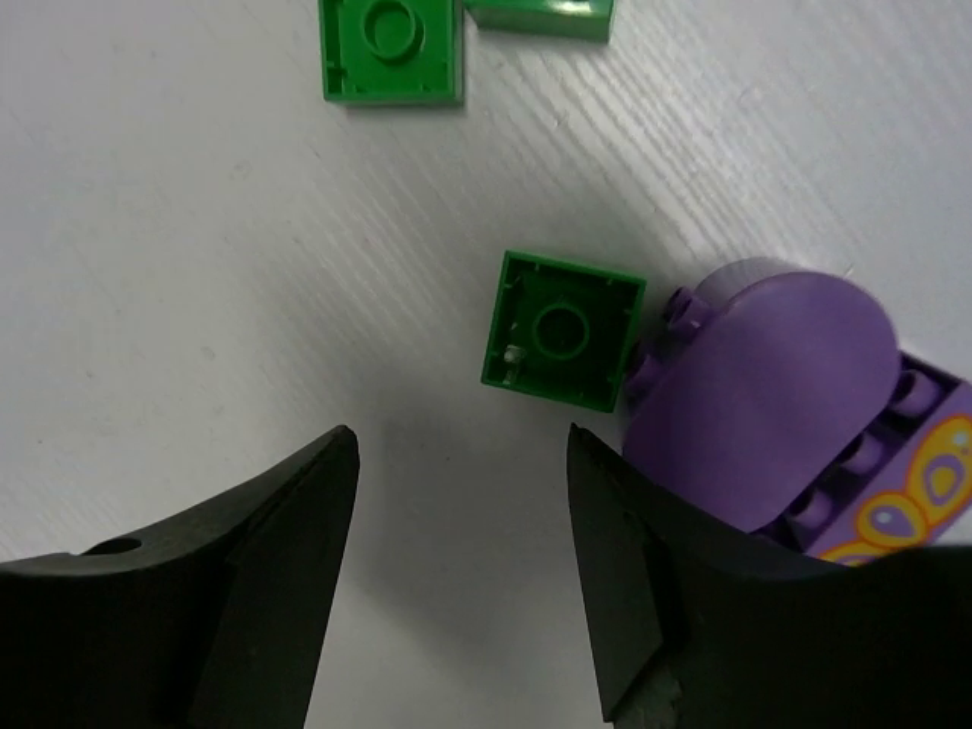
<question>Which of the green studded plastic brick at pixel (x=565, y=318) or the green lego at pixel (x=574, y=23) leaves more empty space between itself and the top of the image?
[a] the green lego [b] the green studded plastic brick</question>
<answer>[b]</answer>
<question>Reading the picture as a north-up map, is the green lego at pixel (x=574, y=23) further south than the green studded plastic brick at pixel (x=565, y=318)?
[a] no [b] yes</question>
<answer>[a]</answer>
